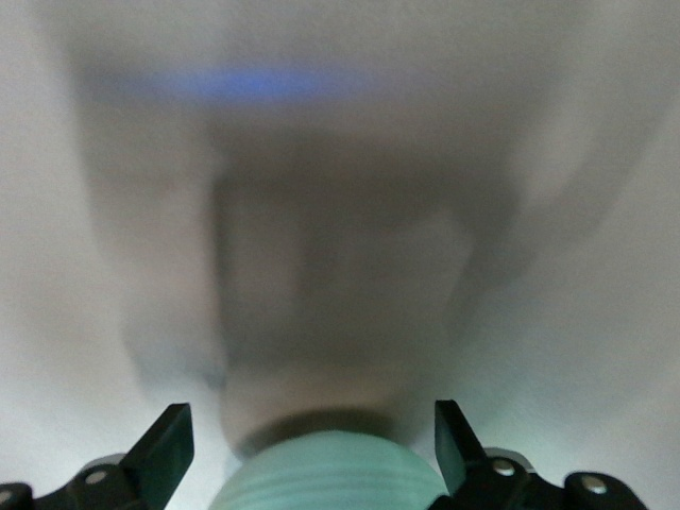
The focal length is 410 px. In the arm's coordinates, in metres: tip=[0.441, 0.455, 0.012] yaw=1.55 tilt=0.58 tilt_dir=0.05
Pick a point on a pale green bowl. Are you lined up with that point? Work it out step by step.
Pale green bowl: pixel (334, 470)
Spot straight below the gripper: (315, 406)
Gap right in the picture ≈ 0.006 m
Gap up in the picture ≈ -0.002 m
Picture right, in the arm's axes = (cos(yaw), sin(yaw)) = (cos(1.55), sin(1.55)) = (0.021, 1.000)
Picture up, in the arm's axes = (-sin(yaw), cos(yaw)) = (-1.000, 0.021)
Move = gap right × picture right + gap up × picture up = 0.006 × (0.021, 1.000) + (-0.002) × (-1.000, 0.021) = (0.002, 0.006) m
Target = tip + move = (0.441, 0.455) + (0.002, 0.006) = (0.443, 0.461) m
Length of the move = √(0.002² + 0.006²) = 0.006 m
Lined up (within 0.02 m)? 0.006 < 0.02, so yes
